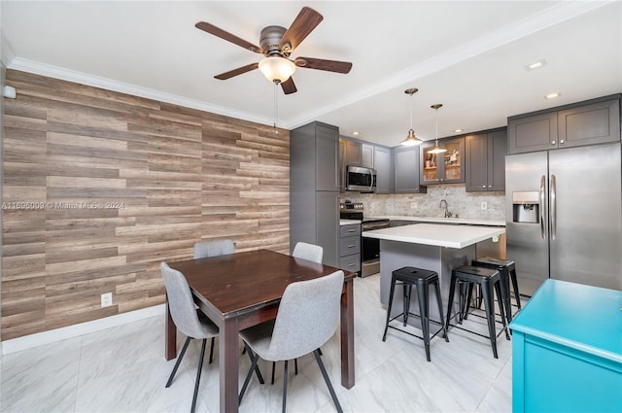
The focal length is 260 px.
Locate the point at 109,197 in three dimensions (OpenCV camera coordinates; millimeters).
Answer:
(-2038, -88, 2594)

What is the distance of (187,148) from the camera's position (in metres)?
3.08

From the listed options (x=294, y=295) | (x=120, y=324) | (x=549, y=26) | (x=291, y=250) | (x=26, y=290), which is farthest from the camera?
(x=291, y=250)

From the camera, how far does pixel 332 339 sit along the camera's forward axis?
7.69 feet

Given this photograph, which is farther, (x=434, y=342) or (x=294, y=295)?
(x=434, y=342)

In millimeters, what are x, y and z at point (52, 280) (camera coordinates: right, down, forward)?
(-2353, 673, 2340)

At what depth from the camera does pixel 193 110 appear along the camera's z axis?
313 centimetres

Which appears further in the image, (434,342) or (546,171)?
(546,171)

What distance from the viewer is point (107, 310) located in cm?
258

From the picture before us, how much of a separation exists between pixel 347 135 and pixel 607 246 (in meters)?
3.42

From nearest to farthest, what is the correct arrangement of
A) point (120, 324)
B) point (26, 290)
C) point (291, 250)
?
point (26, 290)
point (120, 324)
point (291, 250)

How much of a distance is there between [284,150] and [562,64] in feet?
10.3

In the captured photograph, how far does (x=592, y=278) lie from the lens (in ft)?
9.10

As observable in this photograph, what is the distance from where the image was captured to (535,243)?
3.15 m

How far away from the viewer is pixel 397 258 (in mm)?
2652

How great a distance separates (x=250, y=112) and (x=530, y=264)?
161 inches

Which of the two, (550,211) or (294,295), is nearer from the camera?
(294,295)

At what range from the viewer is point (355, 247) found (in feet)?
13.6

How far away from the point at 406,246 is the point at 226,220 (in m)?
2.25

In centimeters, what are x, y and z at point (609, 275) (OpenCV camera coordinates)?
(312, 72, 268)

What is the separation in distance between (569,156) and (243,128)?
3.97 m

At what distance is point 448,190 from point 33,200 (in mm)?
5597

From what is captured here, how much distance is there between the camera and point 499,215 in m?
4.15
